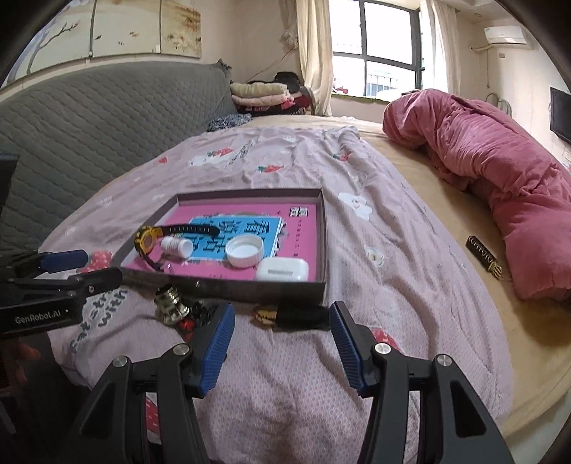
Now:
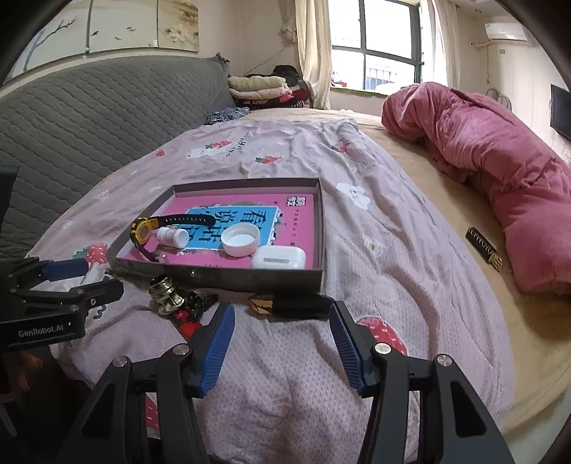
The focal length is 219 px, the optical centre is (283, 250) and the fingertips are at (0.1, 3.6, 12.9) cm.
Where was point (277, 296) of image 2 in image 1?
[280, 307]
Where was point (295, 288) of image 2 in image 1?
[298, 300]
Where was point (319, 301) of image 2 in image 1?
[322, 312]
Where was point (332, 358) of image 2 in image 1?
[335, 367]
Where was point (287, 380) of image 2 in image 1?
[290, 388]
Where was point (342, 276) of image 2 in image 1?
[344, 287]
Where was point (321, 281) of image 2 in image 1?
[324, 292]
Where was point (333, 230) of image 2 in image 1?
[335, 241]
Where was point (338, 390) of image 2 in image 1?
[340, 397]
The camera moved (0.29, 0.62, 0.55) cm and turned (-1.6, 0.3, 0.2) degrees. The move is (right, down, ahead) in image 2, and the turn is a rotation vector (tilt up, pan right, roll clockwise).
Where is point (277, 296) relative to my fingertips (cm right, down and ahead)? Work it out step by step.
Match in image 1: (280, 307)
Lens distortion: small
Without the rotation = (280, 307) rotated by (1.6, -0.3, -0.2) degrees = (279, 301)
Shift in y = 301 - 296 = 5 px, too small to triangulate
Depth by eye ≈ 21.4 cm
Right of the camera ≈ -0.7 cm
Down from the camera ≈ 4.6 cm
From the fingertips = (right, down, depth) - fingertips = (-0.7, 4.6, 21.4) - (0.1, 3.6, 12.9) = (-0.8, 1.0, 8.5) cm
If I closed now, would that point be between the fingertips? no
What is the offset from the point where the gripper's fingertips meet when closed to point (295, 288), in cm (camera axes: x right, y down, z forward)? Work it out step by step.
Match in image 1: (298, 300)
Lens distortion: small
Without the rotation = (298, 300) rotated by (1.6, -0.3, -0.2) degrees = (297, 294)
Shift in y = 294 - 288 = 6 px, too small to triangulate
Depth by eye ≈ 22.2 cm
Right of the camera = (x - centre x) * depth / focal length = (295 - 283) * 22.2 / 219 = 1.2 cm
Down from the camera = (y - centre y) * depth / focal length = (288 - 250) * 22.2 / 219 = 3.9 cm
From the fingertips = (right, down, depth) - fingertips = (1.2, 3.9, 22.2) - (0.1, 3.6, 12.9) = (1.1, 0.3, 9.3) cm
If I closed now, would that point be between the fingertips? no
